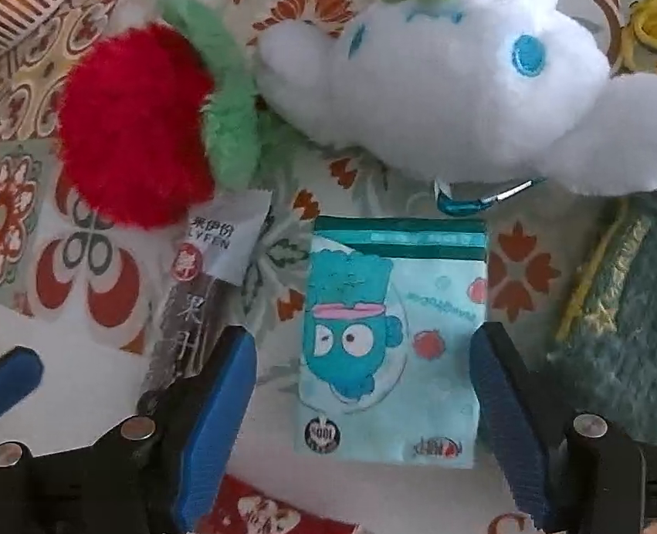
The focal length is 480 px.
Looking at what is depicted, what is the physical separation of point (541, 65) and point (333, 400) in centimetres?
10.4

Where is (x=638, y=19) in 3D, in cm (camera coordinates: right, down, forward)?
(11.1, -8.6, 12.6)

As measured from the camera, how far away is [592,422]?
7.4 cm

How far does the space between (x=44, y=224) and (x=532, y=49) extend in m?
0.24

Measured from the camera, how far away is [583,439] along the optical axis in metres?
0.07

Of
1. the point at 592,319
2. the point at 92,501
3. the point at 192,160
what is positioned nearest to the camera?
the point at 92,501

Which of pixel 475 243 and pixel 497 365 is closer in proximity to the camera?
pixel 497 365

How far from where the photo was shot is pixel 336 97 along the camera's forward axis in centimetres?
13.8

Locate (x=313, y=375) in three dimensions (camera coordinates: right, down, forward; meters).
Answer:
(-0.005, 0.031, 0.133)

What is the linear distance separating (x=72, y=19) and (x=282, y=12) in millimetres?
175

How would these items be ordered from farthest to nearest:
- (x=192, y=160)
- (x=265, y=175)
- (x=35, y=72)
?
(x=35, y=72)
(x=265, y=175)
(x=192, y=160)

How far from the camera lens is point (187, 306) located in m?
0.17

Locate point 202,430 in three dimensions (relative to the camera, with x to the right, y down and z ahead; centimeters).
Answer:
(-2.4, 3.1, 8.4)

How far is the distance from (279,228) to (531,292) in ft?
0.30

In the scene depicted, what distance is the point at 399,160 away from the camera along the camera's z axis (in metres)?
0.13

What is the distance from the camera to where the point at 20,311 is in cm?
21.9

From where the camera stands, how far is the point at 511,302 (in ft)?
0.48

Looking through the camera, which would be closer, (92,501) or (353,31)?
(92,501)

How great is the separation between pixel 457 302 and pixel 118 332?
0.14 meters

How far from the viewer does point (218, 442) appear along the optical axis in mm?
91

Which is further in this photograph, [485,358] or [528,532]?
[528,532]

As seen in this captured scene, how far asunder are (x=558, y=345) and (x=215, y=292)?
114 mm

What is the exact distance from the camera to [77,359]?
7.83 inches
